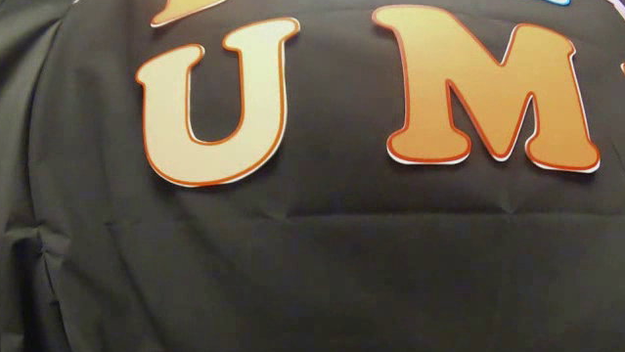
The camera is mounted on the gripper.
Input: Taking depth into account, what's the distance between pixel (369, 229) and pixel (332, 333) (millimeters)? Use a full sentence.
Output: Going straight from pixel (369, 229) to pixel (332, 333) covers 203 mm.
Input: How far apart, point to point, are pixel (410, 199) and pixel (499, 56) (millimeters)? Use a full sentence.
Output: The real-world distance between pixel (410, 199) and pixel (499, 56) is approximately 334 mm.
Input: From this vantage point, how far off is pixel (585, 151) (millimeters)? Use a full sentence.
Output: The range from the camera to pixel (585, 151) is 397 mm.
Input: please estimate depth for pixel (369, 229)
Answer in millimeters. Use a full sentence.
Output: Pixel (369, 229) appears at a camera distance of 450 mm.
